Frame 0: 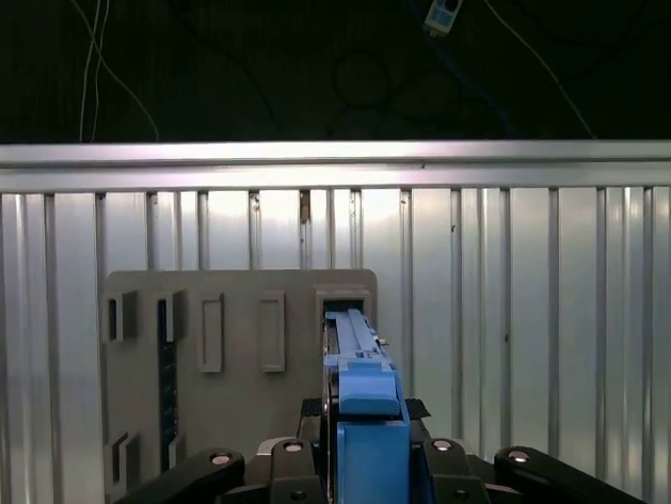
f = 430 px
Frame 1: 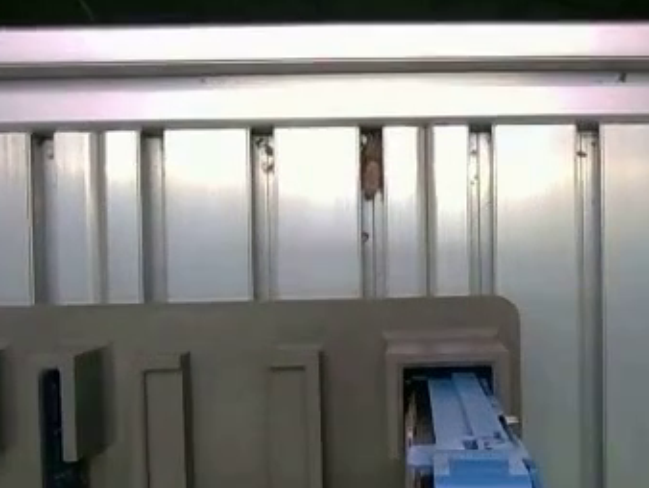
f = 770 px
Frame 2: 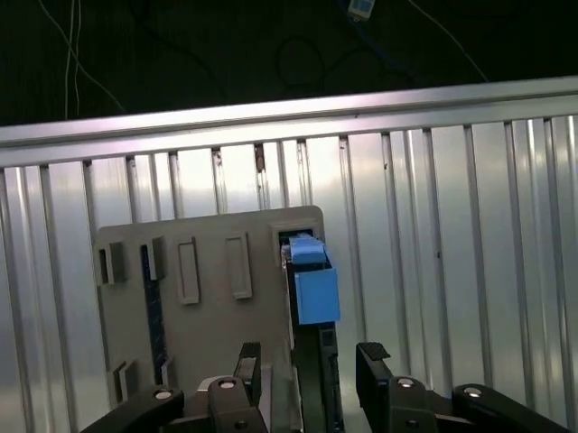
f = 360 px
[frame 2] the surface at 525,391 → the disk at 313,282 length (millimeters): 306
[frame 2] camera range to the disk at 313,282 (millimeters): 177
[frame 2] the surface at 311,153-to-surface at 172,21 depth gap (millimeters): 815
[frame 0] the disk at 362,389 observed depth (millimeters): 125
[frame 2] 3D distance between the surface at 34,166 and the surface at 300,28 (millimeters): 1046
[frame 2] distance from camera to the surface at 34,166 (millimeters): 329
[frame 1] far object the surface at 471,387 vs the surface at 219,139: surface at 219,139
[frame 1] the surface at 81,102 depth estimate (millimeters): 294
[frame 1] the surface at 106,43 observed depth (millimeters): 292
